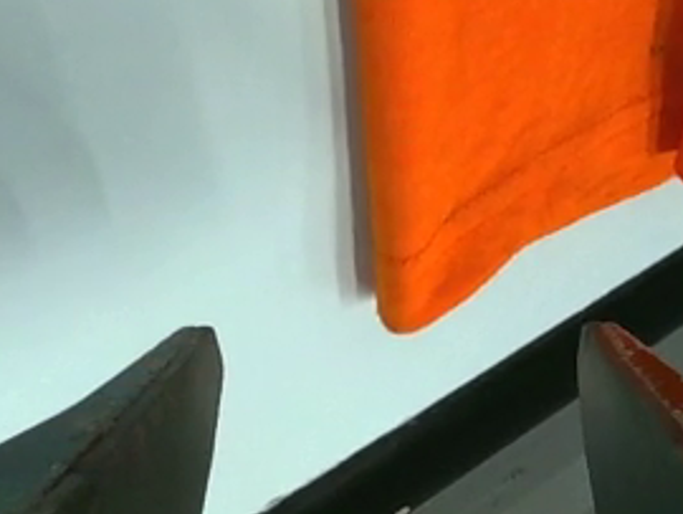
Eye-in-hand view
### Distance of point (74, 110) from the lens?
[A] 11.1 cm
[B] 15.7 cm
[B] 15.7 cm

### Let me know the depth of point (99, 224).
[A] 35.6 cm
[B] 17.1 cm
[B] 17.1 cm

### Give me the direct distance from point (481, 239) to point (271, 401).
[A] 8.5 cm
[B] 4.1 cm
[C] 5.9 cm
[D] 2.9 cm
[C] 5.9 cm

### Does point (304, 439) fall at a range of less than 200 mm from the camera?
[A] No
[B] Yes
[A] No

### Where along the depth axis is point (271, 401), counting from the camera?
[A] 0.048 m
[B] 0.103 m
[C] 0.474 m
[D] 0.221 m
[D] 0.221 m

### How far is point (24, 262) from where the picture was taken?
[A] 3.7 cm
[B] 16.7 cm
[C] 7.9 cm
[B] 16.7 cm

